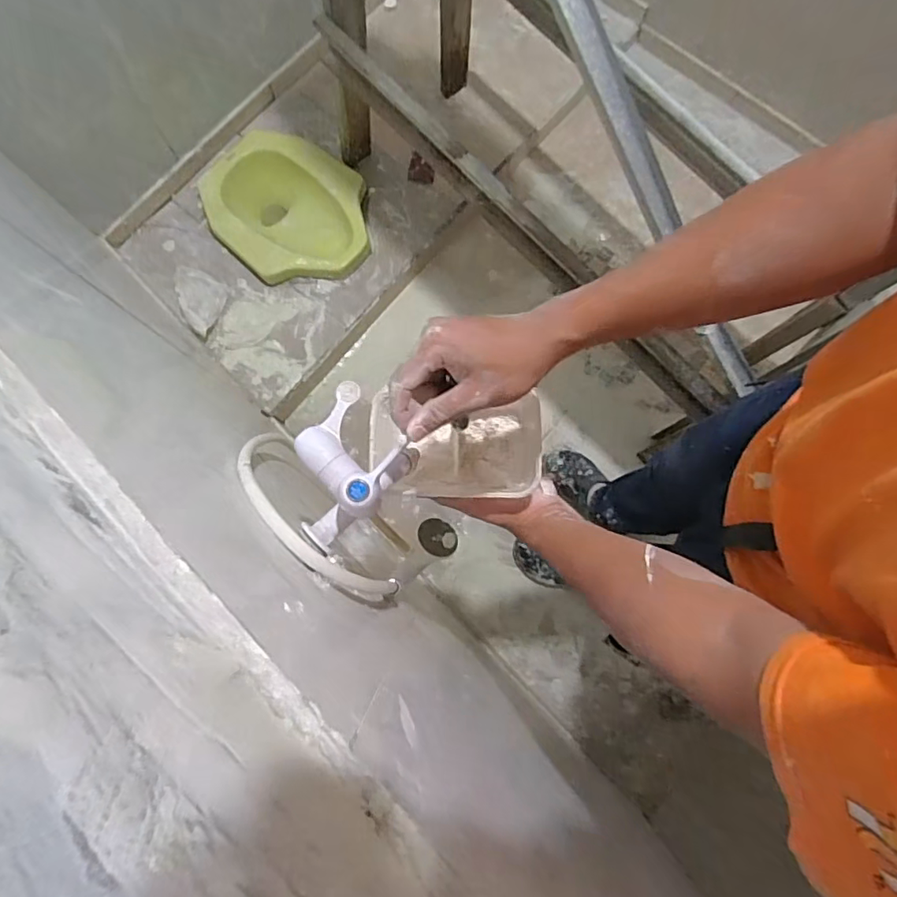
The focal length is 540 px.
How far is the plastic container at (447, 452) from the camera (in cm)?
59.1
